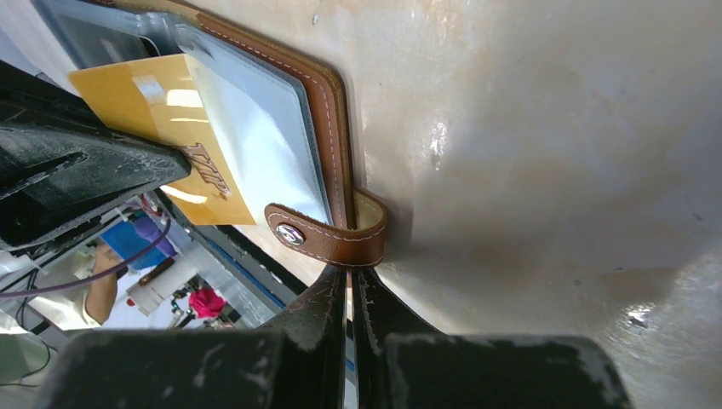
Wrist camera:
(1) Suppose the robot picks up the tan-yellow credit card seen at (139, 94), then the little brown strap seen at (344, 247). Which way does its hand move between the picks, right or left?
Solution: right
(2) From the camera's view, which of the two is not the rightmost: the little brown strap seen at (344, 247) or the tan-yellow credit card seen at (139, 94)?
Solution: the tan-yellow credit card
(3) If you cropped rows off the top of the photo one at a time, which of the little brown strap seen at (344, 247) or the tan-yellow credit card seen at (139, 94) would disappear first?
Solution: the tan-yellow credit card
